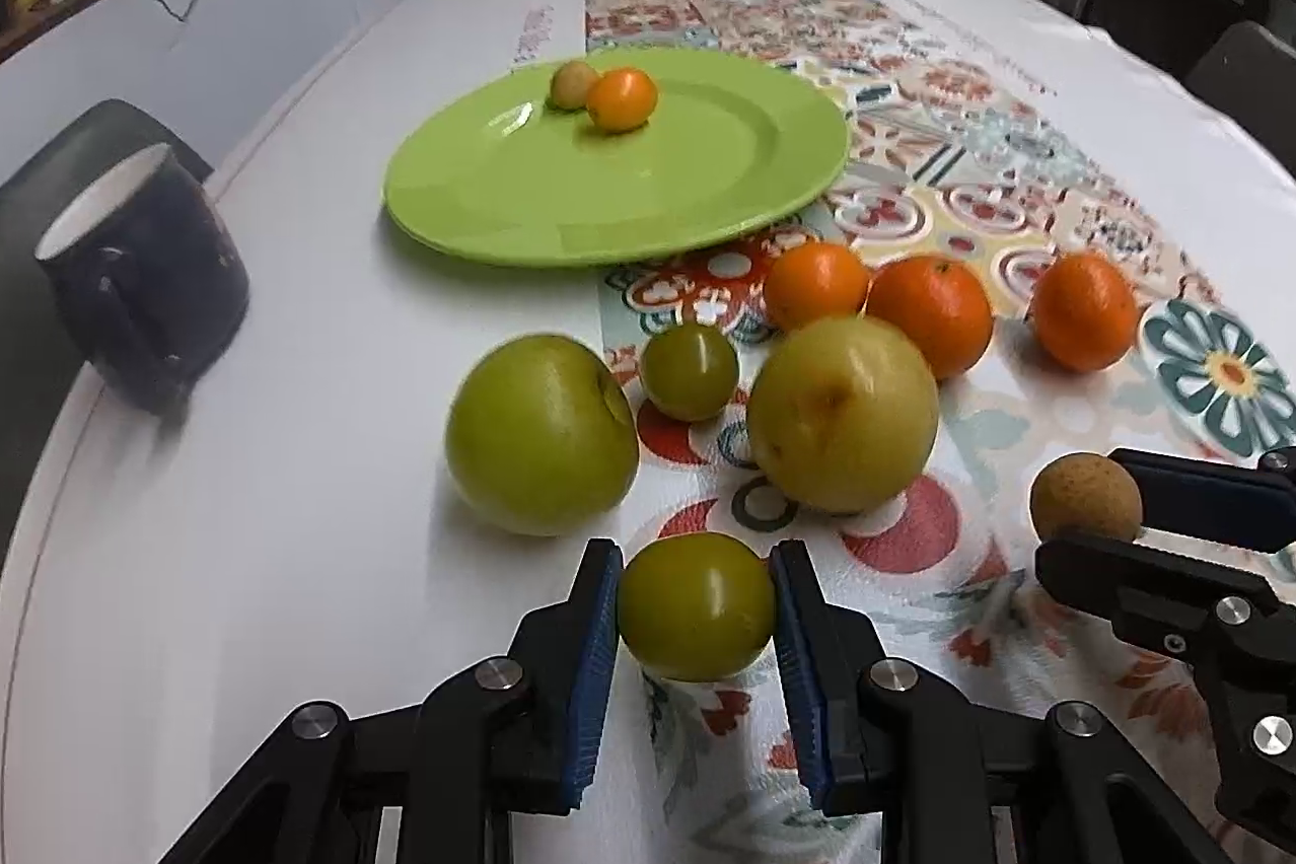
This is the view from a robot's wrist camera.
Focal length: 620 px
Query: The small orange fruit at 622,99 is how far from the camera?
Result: 11.0 inches
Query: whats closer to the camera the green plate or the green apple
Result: The green apple
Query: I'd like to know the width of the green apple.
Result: 1.8 inches
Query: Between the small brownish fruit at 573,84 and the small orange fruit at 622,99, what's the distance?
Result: 1.7 inches
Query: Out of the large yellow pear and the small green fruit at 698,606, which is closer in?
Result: The small green fruit
